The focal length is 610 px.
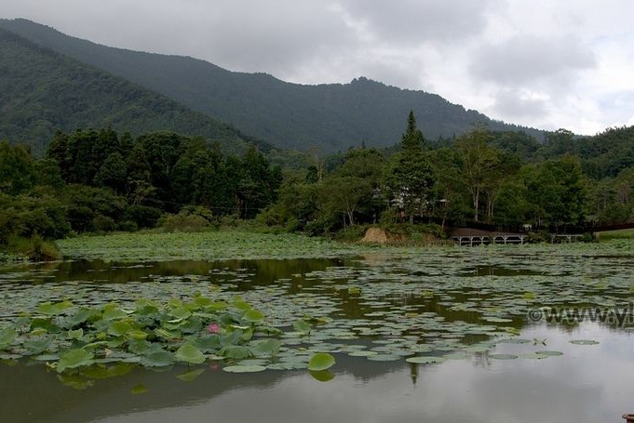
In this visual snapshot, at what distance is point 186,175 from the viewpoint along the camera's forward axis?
65.8 m

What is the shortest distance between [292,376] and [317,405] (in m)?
0.88

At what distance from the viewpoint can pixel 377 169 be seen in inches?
1632

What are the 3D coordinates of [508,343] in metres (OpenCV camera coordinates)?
(2.25, 1.55, 6.96)

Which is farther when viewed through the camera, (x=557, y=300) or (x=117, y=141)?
(x=117, y=141)

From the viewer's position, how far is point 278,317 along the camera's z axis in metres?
8.61

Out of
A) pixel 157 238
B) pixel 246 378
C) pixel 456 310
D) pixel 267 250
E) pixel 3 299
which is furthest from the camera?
pixel 157 238

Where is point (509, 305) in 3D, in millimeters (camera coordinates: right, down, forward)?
(3132, 1529, 9669)

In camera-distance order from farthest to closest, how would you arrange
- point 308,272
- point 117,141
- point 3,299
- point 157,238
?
1. point 117,141
2. point 157,238
3. point 308,272
4. point 3,299

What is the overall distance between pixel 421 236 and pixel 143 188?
110 ft

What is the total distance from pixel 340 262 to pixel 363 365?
51.0 feet

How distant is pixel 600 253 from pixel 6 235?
23.8 m

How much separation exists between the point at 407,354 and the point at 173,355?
243 cm

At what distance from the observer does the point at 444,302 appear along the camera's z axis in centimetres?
1020

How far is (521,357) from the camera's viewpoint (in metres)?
6.28

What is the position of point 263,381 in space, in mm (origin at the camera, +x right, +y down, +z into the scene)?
(-497, 1584, 5621)

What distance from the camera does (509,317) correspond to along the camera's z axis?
8.59 m

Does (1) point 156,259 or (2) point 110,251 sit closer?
(1) point 156,259

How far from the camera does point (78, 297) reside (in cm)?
1122

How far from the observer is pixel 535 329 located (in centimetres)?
782

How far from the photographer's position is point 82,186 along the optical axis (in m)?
55.7

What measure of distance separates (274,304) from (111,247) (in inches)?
1031
